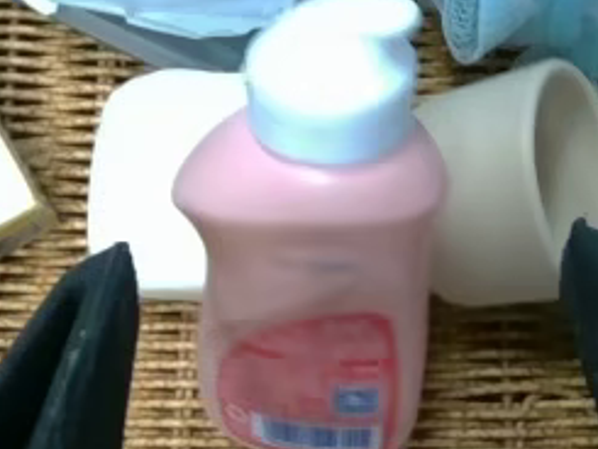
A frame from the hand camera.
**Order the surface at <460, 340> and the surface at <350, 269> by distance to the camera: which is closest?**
the surface at <350, 269>

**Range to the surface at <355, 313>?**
15.6 cm

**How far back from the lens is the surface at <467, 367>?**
21.8 cm

